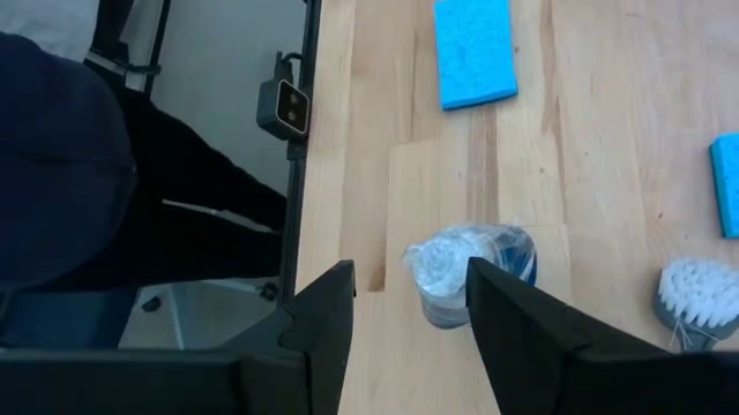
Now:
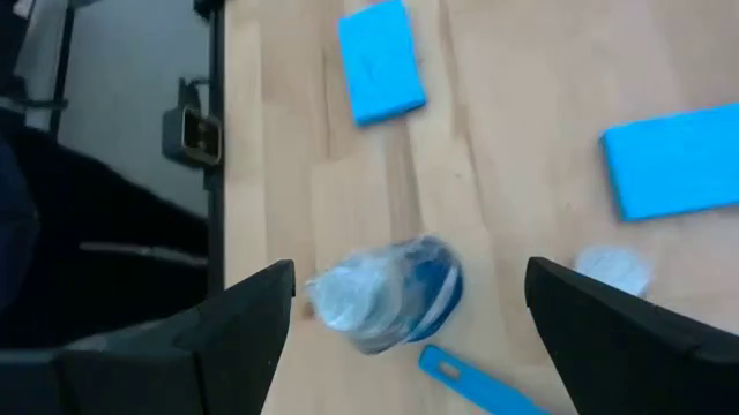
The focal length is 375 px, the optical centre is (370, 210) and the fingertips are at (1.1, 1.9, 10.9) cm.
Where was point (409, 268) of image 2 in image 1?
[498, 250]
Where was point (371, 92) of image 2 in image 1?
[461, 79]
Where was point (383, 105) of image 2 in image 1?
[473, 93]
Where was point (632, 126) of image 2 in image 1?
out of view
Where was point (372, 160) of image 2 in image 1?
[454, 146]
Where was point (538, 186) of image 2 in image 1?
[630, 189]
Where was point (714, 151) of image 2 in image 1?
out of view
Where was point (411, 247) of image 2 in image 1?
[499, 232]
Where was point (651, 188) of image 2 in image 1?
out of view
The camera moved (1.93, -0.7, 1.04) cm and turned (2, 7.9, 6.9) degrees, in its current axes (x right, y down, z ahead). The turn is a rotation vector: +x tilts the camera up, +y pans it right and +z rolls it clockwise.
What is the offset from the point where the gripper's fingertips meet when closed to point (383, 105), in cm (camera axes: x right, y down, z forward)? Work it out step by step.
In image 1: (473, 93)
Lens distortion: small
Without the rotation = (473, 93) rotated by (-2, -7.9, -6.9) degrees = (405, 102)
Parallax in x = 405 - 383 = 22 px
Pixels from centre = 405 - 370 = 35 px
Depth = (focal length * move right - pixels from centre * move ahead) / parallax = (375 * 1.93 - 35 * 1.04) / 22 = (723.75 - 36.4) / 22 = 687.35 / 22 = 31.2 cm
Right of the camera = (x - centre x) * depth / focal length = (383 - 370) * 31.2 / 375 = 1.1 cm
Down from the camera = (y - centre y) * depth / focal length = (105 - 210) * 31.2 / 375 = -8.7 cm
Offset = (right, down, depth) - fingertips = (1.1, -8.7, 31.2) - (1.1, 1.9, 10.9) = (0.0, -10.6, 20.3) cm
Between the fingers? no
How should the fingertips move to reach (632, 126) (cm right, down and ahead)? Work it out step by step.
In image 1: out of view, so can't triangulate
Depth: about 24.5 cm
Right of the camera: about 17.3 cm
Down from the camera: about -5.6 cm
Offset = (right, down, depth) - fingertips = (17.3, -5.6, 24.5) - (1.1, 1.9, 10.9) = (16.2, -7.5, 13.6) cm
Between the fingers? no
